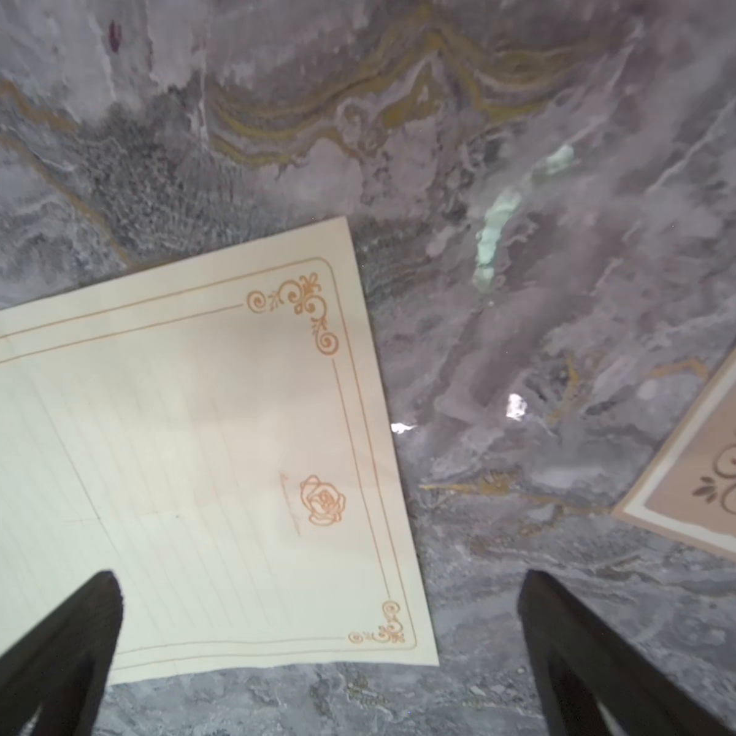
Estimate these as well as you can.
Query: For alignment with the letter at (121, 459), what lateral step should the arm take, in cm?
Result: 6.4 centimetres to the left
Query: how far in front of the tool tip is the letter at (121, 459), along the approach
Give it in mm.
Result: 44 millimetres
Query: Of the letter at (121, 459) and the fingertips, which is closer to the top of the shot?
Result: the letter at (121, 459)
